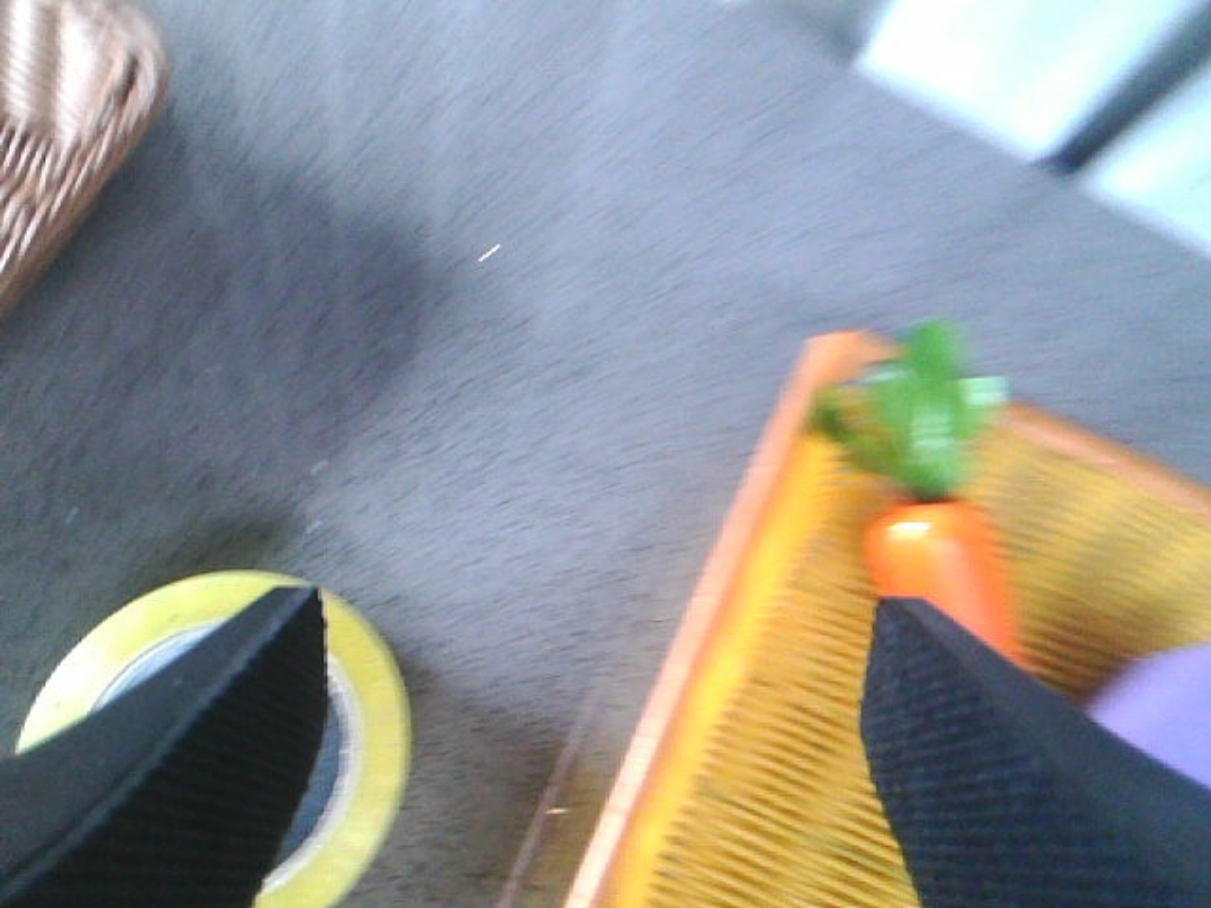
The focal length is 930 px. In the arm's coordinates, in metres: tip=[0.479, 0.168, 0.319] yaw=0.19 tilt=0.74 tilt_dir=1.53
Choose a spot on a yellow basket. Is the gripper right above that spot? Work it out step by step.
Yellow basket: at (742, 804)
Where the gripper would land: (491, 751)
Error right in the image: about 0.091 m
Error up in the image: about -0.020 m
Image right, in the arm's axes = (cos(yaw), sin(yaw)) = (cos(0.19), sin(0.19)) = (0.982, 0.189)
Image up, in the arm's axes = (-sin(yaw), cos(yaw)) = (-0.189, 0.982)
Move = error right * image right + error up * image up = 0.091 * (0.982, 0.189) + (-0.020) * (-0.189, 0.982) = (0.093, -0.002) m
Goal = tip + move = (0.479, 0.168) + (0.093, -0.002) = (0.572, 0.166) m
Length of the move = sqrt(0.093^2 + (-0.002)^2) = 0.093 m
Lined up (within 0.02 m)? 0.093 >= 0.02, so no
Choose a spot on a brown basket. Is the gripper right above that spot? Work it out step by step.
Brown basket: at (82, 61)
Where the gripper would land: (491, 751)
Error right in the image: about -0.165 m
Error up in the image: about 0.254 m
Image right, in the arm's axes = (cos(yaw), sin(yaw)) = (cos(0.19), sin(0.19)) = (0.982, 0.189)
Image up, in the arm's axes = (-sin(yaw), cos(yaw)) = (-0.189, 0.982)
Move = error right * image right + error up * image up = -0.165 * (0.982, 0.189) + 0.254 * (-0.189, 0.982) = (-0.210, 0.218) m
Goal = tip + move = (0.479, 0.168) + (-0.210, 0.218) = (0.269, 0.386) m
Length of the move = sqrt((-0.210)^2 + 0.218^2) = 0.303 m
Lined up (within 0.02 m)? 0.303 >= 0.02, so no
